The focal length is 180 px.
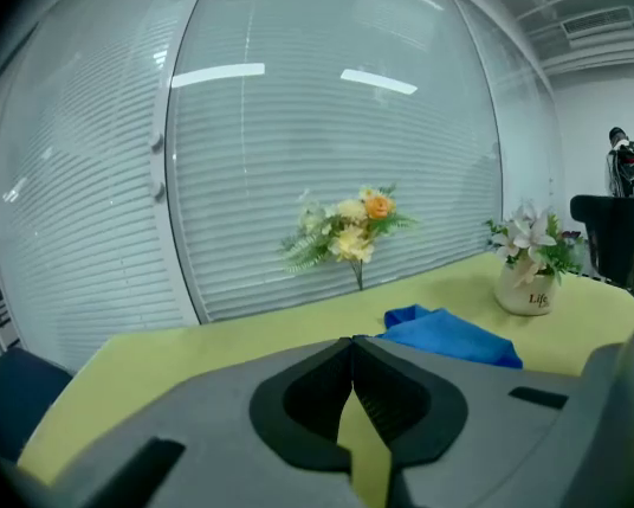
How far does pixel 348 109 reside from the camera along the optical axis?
32.5 centimetres

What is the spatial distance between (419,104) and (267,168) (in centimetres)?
44.0

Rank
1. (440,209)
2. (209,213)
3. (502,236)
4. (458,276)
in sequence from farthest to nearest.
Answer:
1. (440,209)
2. (458,276)
3. (209,213)
4. (502,236)

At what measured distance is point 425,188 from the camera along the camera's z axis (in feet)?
1.334

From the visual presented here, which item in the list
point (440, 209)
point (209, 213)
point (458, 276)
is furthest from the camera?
point (440, 209)

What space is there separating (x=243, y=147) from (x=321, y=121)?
16.6 centimetres

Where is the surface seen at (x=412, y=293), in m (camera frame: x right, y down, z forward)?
(0.207, 0.088, 0.353)

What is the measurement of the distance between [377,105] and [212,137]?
370 mm

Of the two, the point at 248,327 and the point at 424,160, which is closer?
the point at 248,327

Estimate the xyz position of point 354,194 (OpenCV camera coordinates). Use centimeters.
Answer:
(7.9, -13.0, 37.1)

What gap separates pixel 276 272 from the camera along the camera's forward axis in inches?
14.71

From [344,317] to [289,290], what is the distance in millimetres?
137

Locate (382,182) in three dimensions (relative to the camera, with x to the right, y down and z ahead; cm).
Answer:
(15.0, -16.7, 37.9)

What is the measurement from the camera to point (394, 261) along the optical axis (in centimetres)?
43.0

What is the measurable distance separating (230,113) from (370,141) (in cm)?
30.3

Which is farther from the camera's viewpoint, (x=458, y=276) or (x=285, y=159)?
(x=458, y=276)

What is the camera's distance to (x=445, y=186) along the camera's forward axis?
0.419 meters

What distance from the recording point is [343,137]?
0.339m

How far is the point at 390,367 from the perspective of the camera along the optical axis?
68 millimetres

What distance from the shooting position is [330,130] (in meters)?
0.331

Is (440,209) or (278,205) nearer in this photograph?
(278,205)

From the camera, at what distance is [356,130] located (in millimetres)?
340

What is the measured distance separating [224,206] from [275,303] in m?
0.223
